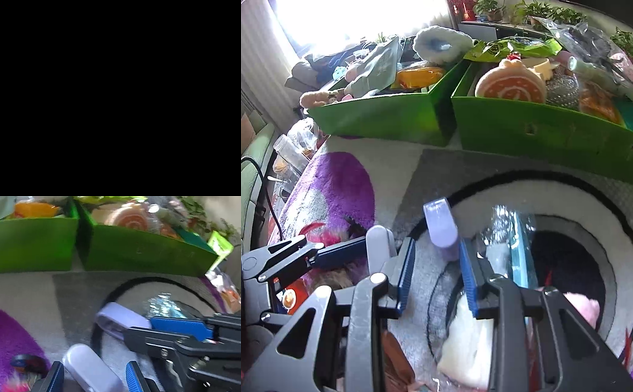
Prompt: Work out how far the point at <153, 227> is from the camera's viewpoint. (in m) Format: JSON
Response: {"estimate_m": 0.235}

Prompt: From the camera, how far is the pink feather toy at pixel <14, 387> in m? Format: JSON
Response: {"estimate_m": 0.084}

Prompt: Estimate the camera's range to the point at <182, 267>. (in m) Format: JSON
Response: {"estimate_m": 0.280}

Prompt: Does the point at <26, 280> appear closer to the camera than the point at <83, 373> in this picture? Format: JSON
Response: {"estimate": false}

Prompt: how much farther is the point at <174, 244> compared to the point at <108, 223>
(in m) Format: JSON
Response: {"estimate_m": 0.048}

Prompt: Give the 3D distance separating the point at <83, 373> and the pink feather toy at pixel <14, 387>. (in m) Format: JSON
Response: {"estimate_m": 0.056}

